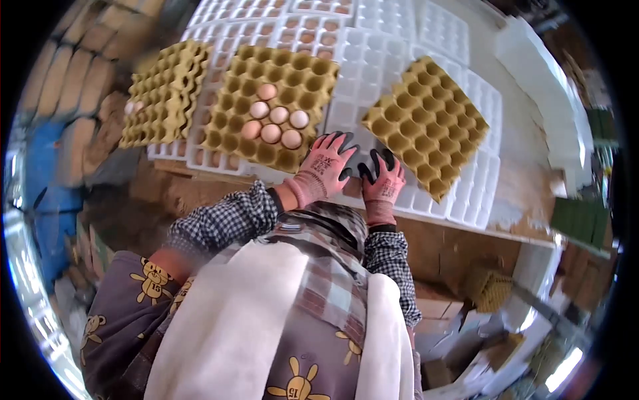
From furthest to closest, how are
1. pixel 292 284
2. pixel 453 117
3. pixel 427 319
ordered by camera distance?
pixel 427 319
pixel 453 117
pixel 292 284

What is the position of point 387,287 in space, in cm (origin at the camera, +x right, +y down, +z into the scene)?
(9.5, 11.4, 23.9)

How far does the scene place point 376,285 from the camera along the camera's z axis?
243 mm

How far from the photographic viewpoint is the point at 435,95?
39.5cm

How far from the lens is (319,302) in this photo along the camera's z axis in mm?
184

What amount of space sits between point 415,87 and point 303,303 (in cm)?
50.0

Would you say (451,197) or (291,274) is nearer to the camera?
(291,274)

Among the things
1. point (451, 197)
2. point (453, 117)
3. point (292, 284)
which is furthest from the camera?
point (451, 197)

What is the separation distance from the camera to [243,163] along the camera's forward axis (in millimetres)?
499

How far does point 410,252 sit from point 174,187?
181.4 centimetres

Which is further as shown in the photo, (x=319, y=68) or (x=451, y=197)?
(x=451, y=197)

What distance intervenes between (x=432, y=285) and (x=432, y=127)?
1.319 metres

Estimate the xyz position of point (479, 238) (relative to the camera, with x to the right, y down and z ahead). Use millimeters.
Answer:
(1303, 304, 1204)

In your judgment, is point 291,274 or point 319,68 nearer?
point 291,274

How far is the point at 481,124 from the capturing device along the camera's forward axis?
0.394 metres

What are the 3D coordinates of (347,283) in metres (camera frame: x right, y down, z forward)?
(0.038, 0.097, 0.223)

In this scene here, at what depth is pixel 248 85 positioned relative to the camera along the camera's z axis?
0.423 metres

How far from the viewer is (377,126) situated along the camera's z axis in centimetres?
43.3

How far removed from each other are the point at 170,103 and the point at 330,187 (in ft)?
1.417

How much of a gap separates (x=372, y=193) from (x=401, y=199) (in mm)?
120

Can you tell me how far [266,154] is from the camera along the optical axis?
0.456m

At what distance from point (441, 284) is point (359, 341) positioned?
1519 mm

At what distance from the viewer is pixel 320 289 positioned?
0.199 m
